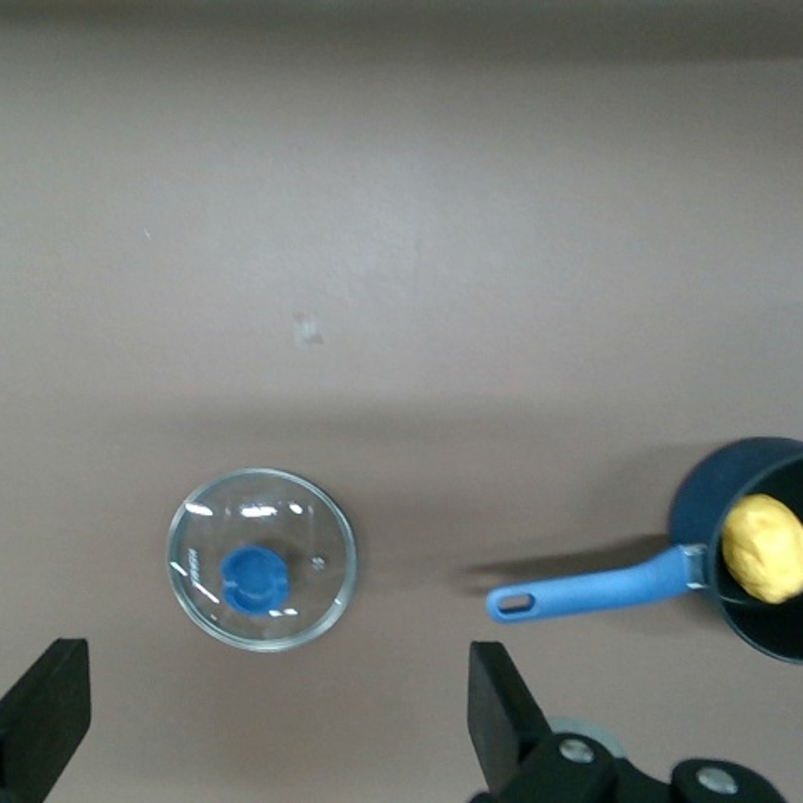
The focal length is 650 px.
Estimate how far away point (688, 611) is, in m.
0.574
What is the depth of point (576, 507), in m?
0.567
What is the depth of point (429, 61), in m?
0.522
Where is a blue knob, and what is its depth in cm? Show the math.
Location: (253, 569)
Endpoints: (223, 580), (286, 580)
Size in the image = 286 - 223 = 63 px
Physical size ≈ 5.3 cm
Depth = focal length * physical size / size in the image = 650 * 5.3 / 63 = 54.7 cm
